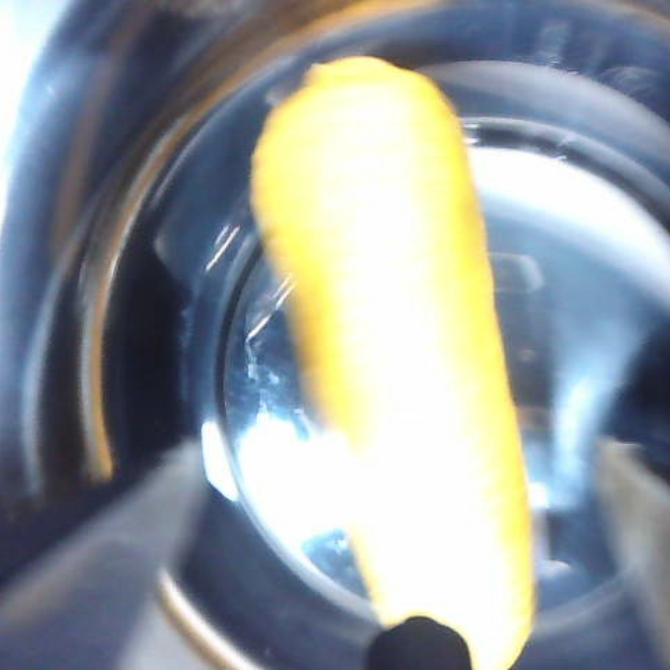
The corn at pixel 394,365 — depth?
approx. 0.111 m
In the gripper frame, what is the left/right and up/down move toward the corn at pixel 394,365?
left by 0.004 m and up by 0.027 m
